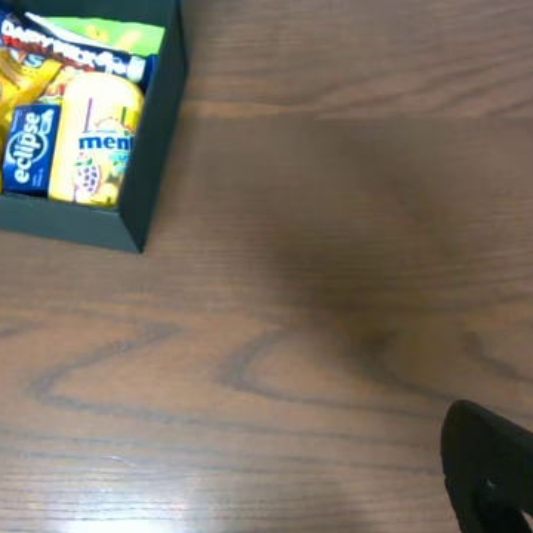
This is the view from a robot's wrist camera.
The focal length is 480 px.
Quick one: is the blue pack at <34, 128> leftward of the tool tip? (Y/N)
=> Y
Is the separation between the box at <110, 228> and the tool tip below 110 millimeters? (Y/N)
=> N
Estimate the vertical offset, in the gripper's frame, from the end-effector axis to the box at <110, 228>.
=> down 4.5 centimeters
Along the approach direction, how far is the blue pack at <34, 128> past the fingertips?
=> 28.5 centimeters
